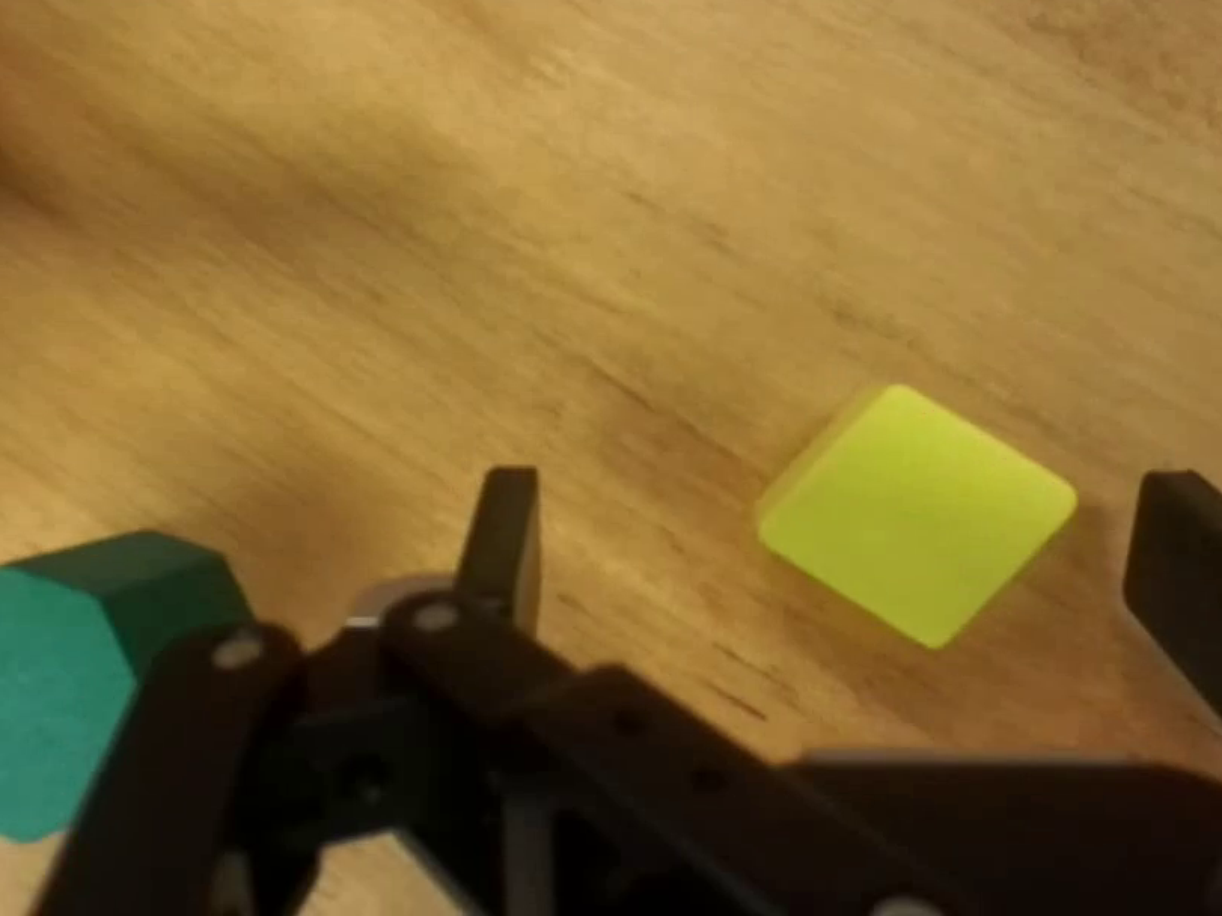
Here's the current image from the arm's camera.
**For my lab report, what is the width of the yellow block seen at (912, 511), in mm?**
31 millimetres

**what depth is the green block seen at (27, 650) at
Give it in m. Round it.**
0.15 metres

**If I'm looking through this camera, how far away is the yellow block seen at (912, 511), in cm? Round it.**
14 centimetres

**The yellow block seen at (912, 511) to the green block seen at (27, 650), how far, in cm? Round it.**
12 centimetres

